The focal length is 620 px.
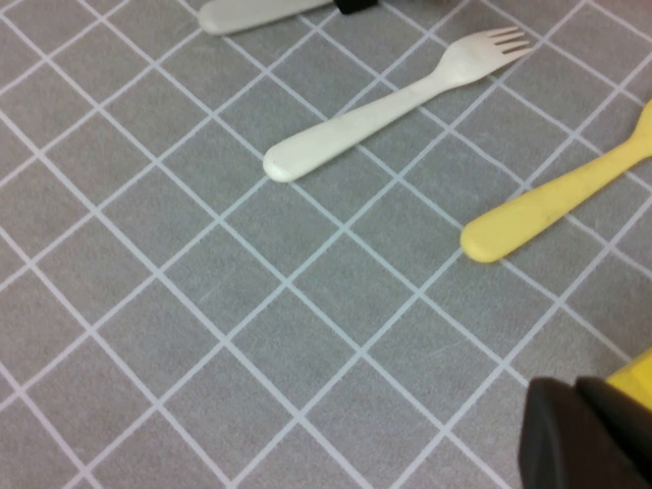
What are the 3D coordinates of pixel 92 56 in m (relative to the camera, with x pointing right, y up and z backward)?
(-0.128, 0.112, -0.345)

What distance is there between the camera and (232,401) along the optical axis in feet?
0.88

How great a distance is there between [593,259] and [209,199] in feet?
0.61

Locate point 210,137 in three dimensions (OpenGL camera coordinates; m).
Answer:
(-0.059, 0.063, -0.322)

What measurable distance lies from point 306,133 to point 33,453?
0.19m

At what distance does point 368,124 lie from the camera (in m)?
0.31

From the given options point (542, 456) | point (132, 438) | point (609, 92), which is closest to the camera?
point (542, 456)

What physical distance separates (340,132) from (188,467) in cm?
17.1

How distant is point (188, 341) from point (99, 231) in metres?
0.07

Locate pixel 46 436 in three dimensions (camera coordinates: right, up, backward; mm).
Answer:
(-119, -76, -267)

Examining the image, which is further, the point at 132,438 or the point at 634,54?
the point at 634,54

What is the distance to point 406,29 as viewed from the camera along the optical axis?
0.34 m

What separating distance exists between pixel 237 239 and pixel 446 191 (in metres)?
0.10

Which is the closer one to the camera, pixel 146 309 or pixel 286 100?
pixel 146 309

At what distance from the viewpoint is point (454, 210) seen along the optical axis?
30.0 centimetres

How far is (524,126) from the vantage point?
31.6 centimetres

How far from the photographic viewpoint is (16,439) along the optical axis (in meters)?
0.27

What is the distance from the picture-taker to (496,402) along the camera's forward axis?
265mm

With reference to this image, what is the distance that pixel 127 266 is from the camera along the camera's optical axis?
296mm

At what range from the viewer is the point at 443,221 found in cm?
29.8

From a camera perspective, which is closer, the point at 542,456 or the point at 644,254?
the point at 542,456

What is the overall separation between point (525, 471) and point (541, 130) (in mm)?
235

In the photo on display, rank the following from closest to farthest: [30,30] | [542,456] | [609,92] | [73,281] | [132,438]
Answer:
[542,456] → [132,438] → [73,281] → [609,92] → [30,30]
